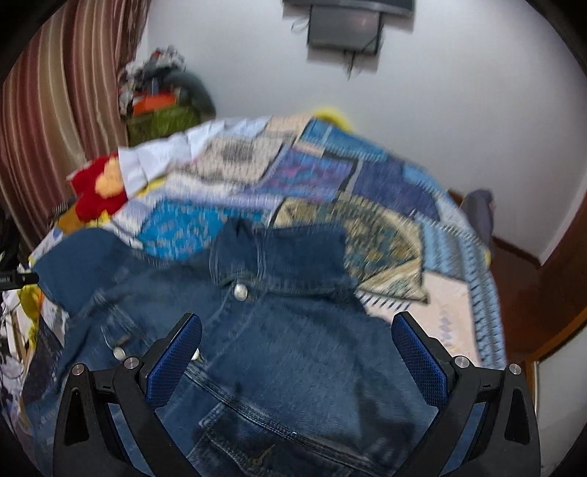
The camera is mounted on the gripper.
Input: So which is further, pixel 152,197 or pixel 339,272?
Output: Pixel 152,197 is further.
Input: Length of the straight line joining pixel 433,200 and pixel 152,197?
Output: The distance is about 0.640 metres.
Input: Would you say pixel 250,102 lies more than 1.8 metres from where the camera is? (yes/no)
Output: no
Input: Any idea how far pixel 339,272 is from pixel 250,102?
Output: That's roughly 1.561 metres.
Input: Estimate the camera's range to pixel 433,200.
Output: That's 0.449 metres.
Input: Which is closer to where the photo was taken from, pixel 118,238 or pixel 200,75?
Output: Pixel 118,238 is nearer.
